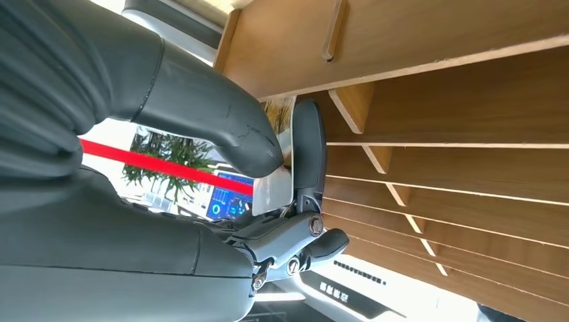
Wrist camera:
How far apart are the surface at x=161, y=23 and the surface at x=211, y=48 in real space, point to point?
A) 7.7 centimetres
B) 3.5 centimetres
B) 3.5 centimetres
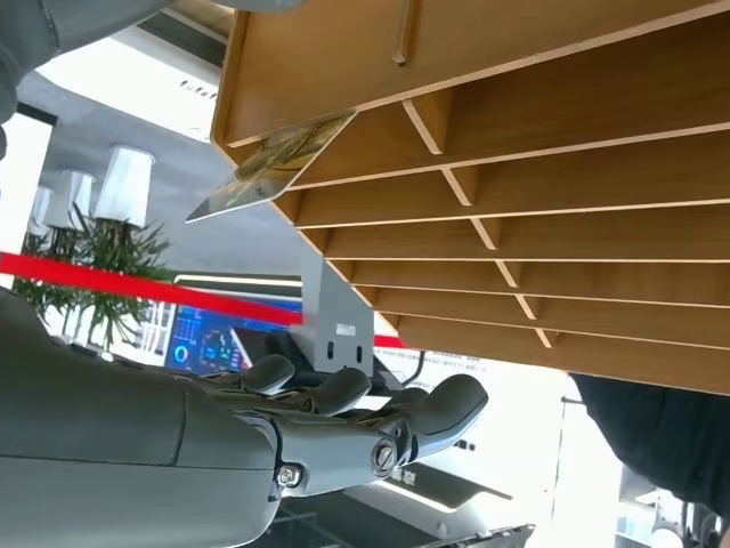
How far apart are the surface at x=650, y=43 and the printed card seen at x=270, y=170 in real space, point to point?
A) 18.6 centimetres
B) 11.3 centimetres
B) 11.3 centimetres
